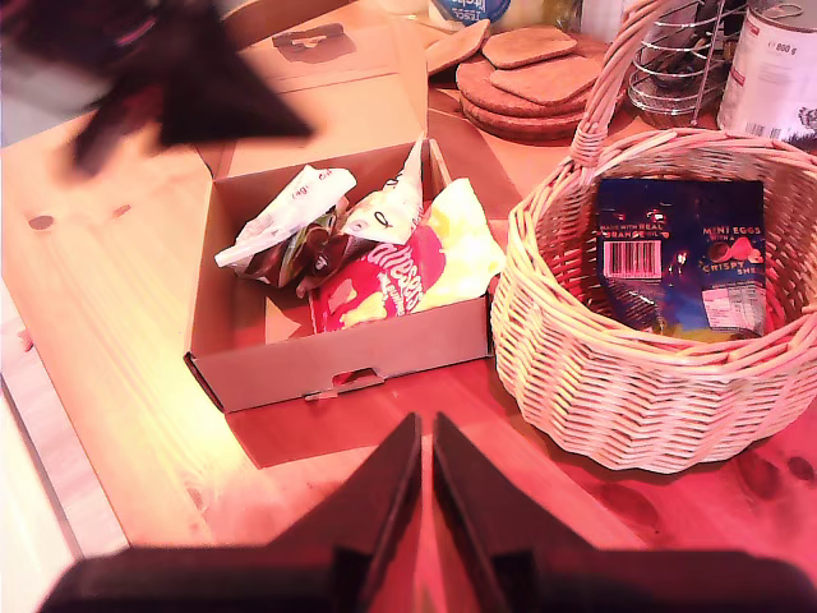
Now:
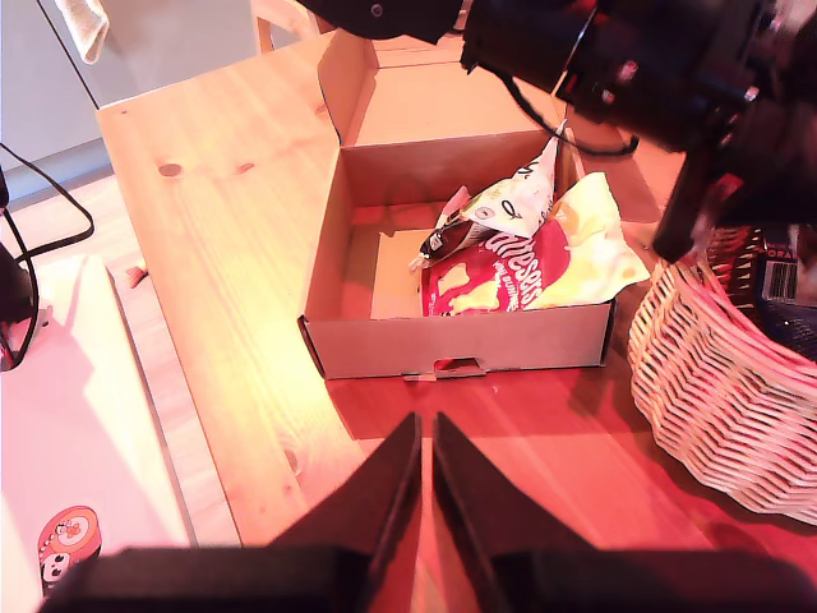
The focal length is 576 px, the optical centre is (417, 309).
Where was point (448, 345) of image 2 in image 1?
[344, 359]
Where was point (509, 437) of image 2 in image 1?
hidden
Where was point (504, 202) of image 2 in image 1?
[376, 213]
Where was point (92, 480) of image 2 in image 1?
out of view
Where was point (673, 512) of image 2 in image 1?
[565, 482]
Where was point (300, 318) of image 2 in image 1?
[186, 355]
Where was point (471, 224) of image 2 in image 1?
[347, 237]
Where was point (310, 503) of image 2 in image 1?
[219, 538]
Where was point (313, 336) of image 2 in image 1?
[204, 371]
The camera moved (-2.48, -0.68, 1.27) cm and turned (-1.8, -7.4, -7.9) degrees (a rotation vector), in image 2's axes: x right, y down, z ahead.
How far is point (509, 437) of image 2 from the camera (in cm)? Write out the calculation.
Same point in image 1: hidden, so can't triangulate
Depth ≈ 37.1 cm
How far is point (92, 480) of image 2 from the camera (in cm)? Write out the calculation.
Same point in image 1: out of view, so can't triangulate
Depth ≈ 37.5 cm
